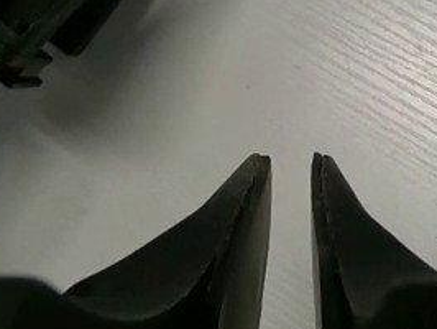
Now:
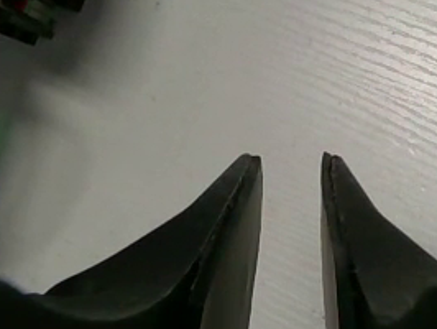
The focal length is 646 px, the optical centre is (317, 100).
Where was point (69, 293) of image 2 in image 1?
on the gripper
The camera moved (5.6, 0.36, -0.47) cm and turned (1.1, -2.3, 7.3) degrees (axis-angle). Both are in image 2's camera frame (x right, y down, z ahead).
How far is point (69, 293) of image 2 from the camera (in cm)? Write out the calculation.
Match in image 1: it moves with the camera, so can't triangulate
Depth ≈ 7.3 cm
